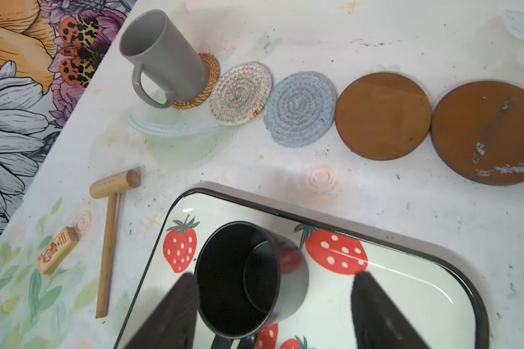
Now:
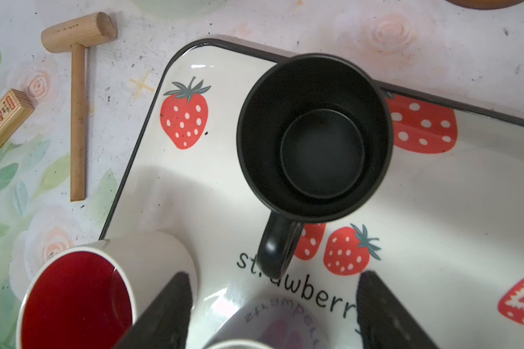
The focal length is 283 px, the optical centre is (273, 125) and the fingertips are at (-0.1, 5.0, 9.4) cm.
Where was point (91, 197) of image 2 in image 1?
[110, 314]
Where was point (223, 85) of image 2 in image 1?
[206, 222]
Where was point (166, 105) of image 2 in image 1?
[168, 238]
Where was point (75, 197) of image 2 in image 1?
[99, 314]
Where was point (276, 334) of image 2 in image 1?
out of view
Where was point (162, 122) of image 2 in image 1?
[164, 251]
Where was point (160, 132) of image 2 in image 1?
[162, 260]
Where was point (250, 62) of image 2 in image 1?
[223, 205]
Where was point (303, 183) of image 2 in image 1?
[259, 301]
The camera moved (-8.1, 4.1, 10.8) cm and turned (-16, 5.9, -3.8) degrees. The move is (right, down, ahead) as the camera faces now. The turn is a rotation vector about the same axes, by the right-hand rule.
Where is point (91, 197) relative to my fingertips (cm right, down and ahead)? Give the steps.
Same point in image 1: (110, 314)
Lens distortion: small, but non-square pixels can throw off triangulation
Depth by eye ≈ 28.2 cm
Right of the camera ≈ -18.2 cm
Down from the camera ≈ 6.6 cm
Offset = (right, down, depth) − fingertips = (-18.2, 6.6, 28.2) − (-0.1, 5.0, 9.4) = (-18.1, 1.6, 18.8) cm
Would closing now pinch that exact spot? no
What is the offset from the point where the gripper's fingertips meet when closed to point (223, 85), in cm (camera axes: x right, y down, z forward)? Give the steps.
Same point in image 1: (206, 222)
Lens distortion: small, but non-square pixels can throw off triangulation
Depth by eye ≈ 26.8 cm
Right of the camera ≈ -4.8 cm
Down from the camera ≈ -3.5 cm
Offset = (right, down, depth) − fingertips = (-4.8, -3.5, 26.8) − (-0.1, 5.0, 9.4) = (-4.7, -8.5, 17.4) cm
Would closing now pinch that exact spot? no
